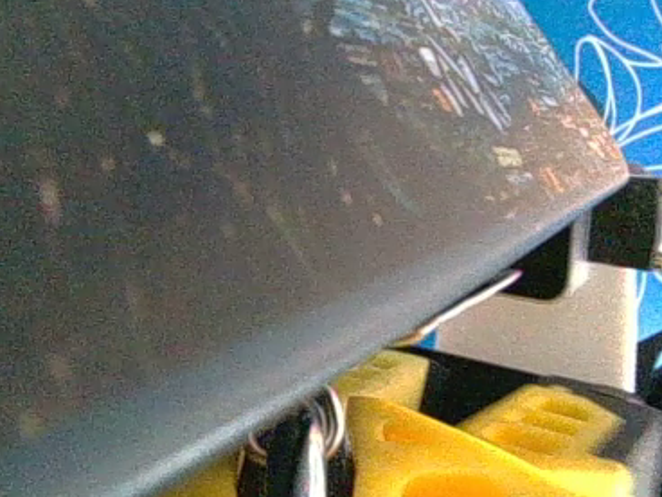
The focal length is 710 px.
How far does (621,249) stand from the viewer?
0.180 m

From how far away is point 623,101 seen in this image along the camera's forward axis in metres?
0.598

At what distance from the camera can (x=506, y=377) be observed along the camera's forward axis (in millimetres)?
177

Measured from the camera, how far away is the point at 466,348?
200mm

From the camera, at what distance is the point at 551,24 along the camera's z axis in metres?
0.585

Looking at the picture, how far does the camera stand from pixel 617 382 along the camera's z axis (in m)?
0.182

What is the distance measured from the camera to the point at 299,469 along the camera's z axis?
6.6cm
